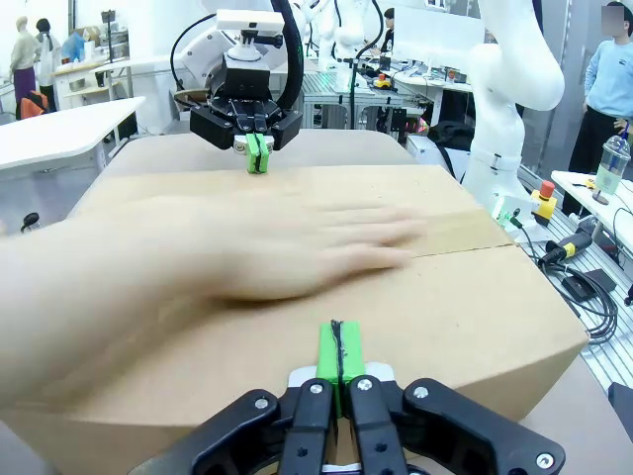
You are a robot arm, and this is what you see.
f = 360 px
Estimate how far from the lens the surface at (561, 259) is.
A: 0.14 meters
B: 0.07 meters
C: 0.62 meters
D: 0.29 meters
=> C
Estimate how far from the lens the surface at (106, 75) is.
A: 2.71 meters
B: 5.45 meters
=> A
Estimate how far from the lens the surface at (85, 188) is.
A: 1.12 meters
B: 2.45 meters
C: 5.36 meters
=> B
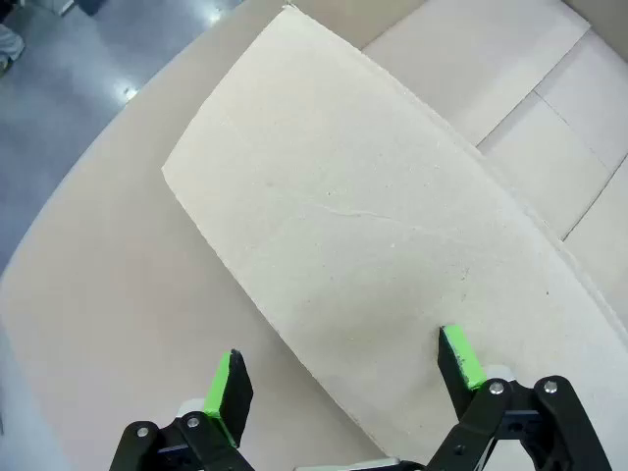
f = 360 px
Estimate how far from the lens the surface at (609, 224) is.
A: 0.45 meters
B: 0.21 meters
=> B
Estimate how far from the lens the surface at (313, 246) is.
A: 0.05 meters
B: 0.03 meters
C: 0.09 meters
D: 0.17 meters
=> D
Estimate how far from the lens the surface at (340, 324) is.
A: 0.04 meters
B: 0.11 meters
C: 0.07 meters
D: 0.17 meters
=> D
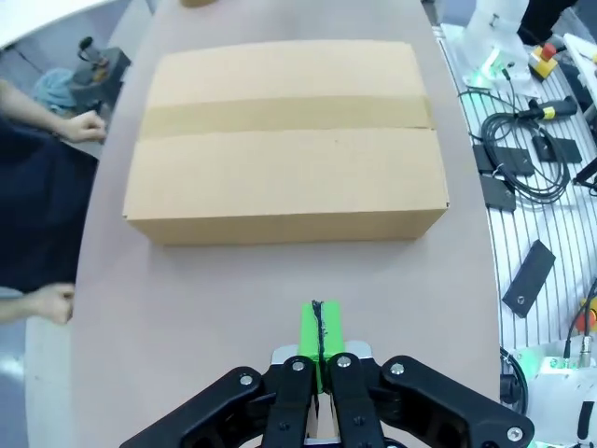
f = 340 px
Estimate how far from the lens the surface at (80, 415) is.
A: 0.36 meters
B: 0.66 meters
=> A
Estimate how far from the lens the surface at (434, 342) is.
A: 0.67 meters
B: 0.38 meters
=> B
Estimate how far from the lens the surface at (79, 270) is.
A: 0.12 meters
B: 0.23 meters
C: 0.43 meters
=> C
